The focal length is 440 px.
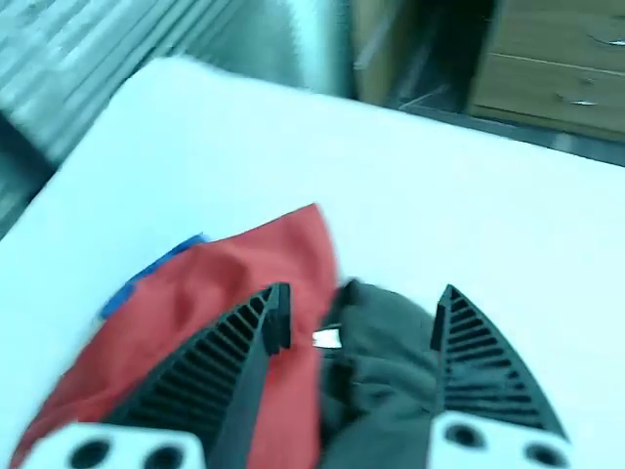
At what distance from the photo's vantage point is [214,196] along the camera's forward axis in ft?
1.38

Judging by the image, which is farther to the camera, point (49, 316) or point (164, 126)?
point (164, 126)

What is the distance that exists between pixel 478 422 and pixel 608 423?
296 mm

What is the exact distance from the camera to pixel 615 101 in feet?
3.57

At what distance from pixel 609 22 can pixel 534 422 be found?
3.777ft

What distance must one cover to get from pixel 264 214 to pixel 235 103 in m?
0.15

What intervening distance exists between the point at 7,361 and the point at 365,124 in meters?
0.38

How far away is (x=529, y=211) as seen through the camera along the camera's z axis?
37.8 centimetres

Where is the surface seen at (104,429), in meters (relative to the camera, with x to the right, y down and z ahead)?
(-0.035, 0.033, 0.075)

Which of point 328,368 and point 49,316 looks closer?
point 328,368

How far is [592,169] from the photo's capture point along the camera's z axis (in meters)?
0.39

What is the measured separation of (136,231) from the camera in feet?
1.35

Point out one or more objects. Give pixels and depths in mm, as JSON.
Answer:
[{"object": "grey shirt", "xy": [386, 362], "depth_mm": 287}, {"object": "red shirt", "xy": [224, 282], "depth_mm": 321}]

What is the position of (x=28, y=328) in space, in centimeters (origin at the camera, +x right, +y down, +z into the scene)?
(-24.1, 8.0, 37.7)

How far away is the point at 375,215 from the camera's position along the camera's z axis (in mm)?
392

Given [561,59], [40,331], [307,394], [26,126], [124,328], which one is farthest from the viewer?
[561,59]

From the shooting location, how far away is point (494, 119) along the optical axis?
50.32 inches

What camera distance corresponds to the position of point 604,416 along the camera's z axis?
0.979 ft
